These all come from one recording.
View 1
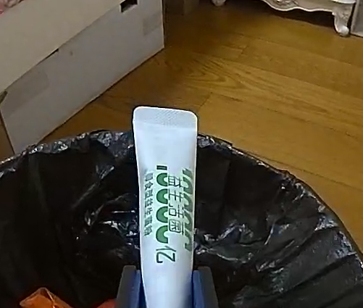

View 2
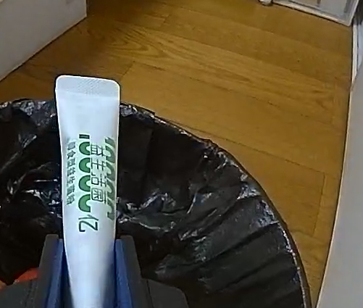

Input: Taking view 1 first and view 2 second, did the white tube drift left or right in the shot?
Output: left
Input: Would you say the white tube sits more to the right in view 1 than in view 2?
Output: yes
